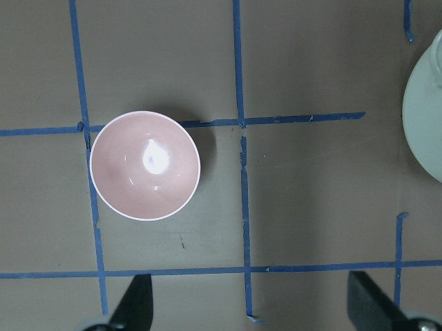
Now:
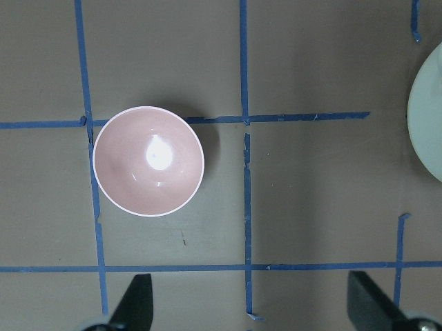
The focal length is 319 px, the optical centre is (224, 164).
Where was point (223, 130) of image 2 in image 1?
[219, 133]
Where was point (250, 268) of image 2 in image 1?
[249, 270]
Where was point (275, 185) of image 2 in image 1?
[273, 187]
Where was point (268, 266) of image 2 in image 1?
[267, 268]
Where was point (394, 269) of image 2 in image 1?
[393, 269]
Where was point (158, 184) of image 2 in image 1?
[155, 188]
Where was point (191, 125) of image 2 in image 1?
[187, 129]
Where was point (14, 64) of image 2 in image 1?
[11, 72]
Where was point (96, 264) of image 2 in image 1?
[95, 269]
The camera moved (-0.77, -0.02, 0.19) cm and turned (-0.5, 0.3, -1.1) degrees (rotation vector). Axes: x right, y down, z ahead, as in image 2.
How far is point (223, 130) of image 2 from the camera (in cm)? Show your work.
Match in image 1: (219, 133)
Lens distortion: small
Without the rotation = (219, 133) rotated by (0.5, -0.3, 1.1) degrees = (218, 130)
Parallax in x = 218 - 223 = -5 px, too small to triangulate
Depth by eye ~ 48.7 cm
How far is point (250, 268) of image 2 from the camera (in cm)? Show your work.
Match in image 1: (249, 270)
Lens distortion: small
Without the rotation = (249, 270) rotated by (0.5, -0.3, 1.1) degrees = (245, 267)
Parallax in x = 245 - 250 = -5 px, too small to triangulate
Depth by eye ~ 51.8 cm
